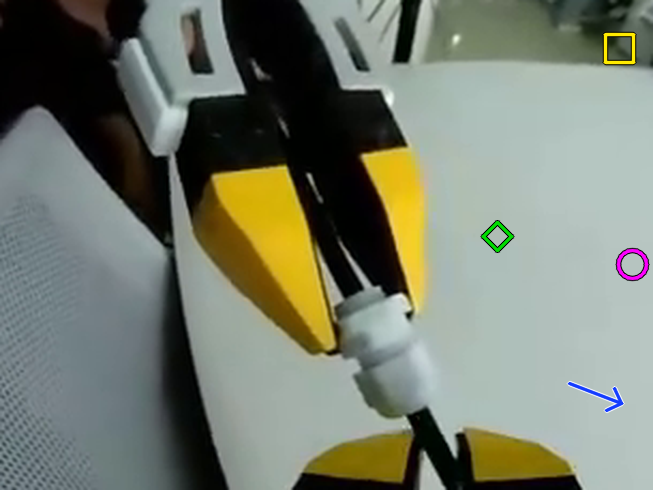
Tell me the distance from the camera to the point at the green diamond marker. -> 39.2 cm
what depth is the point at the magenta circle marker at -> 37.4 cm
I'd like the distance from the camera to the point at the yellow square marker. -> 282.6 cm
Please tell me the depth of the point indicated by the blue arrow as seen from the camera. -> 27.7 cm
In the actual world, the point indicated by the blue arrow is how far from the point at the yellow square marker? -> 371.4 cm
